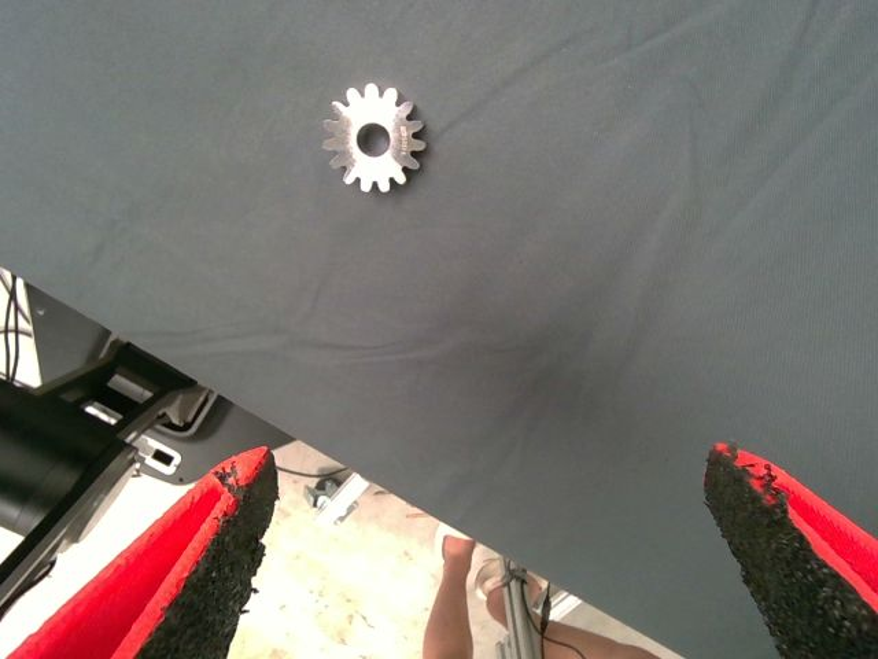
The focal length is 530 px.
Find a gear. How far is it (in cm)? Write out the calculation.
Pixel: (366, 110)
Endpoints: (349, 89), (393, 178)
Span in the image = √((393 - 349)² + (178 - 89)²) = 99 px
True span ≈ 4.9 cm
Depth = focal length × true span / span in the image = 530 × 4.9 / 99 = 26.2 cm
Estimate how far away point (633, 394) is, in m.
0.34
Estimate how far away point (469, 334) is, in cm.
32.5
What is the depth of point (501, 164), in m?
0.28
